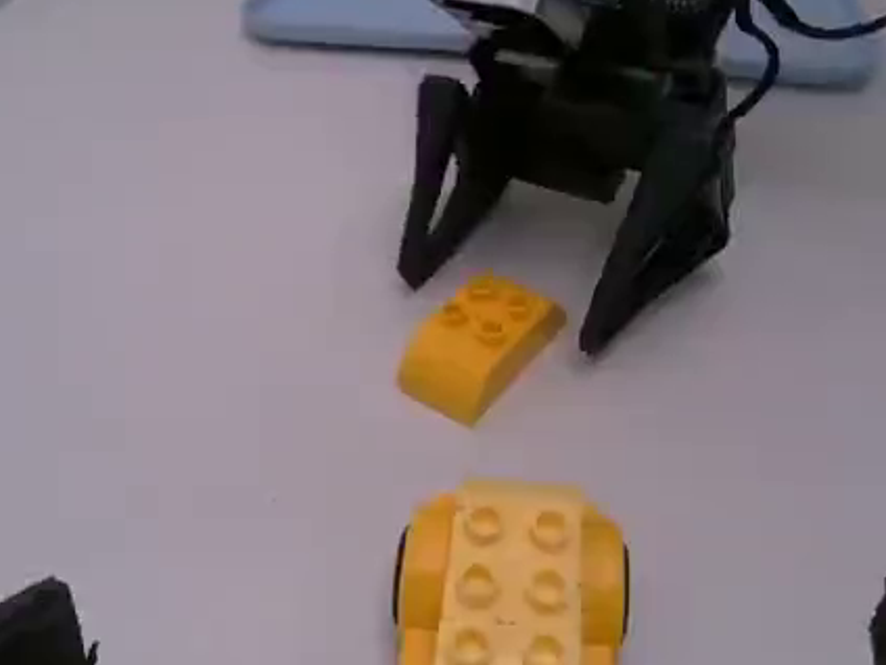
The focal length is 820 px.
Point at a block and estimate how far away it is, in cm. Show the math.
Position in the image: (490, 333)
Endpoints: (424, 402), (526, 289)
Size in pixels = sqrt((526 - 424)^2 + (402 - 289)^2) = 152 px
Physical size: about 5.4 cm
Distance = focal length * physical size / size in pixels = 820 * 5.4 / 152 = 29.1 cm
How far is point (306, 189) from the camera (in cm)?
38.0
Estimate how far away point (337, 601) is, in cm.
22.9
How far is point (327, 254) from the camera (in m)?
0.344
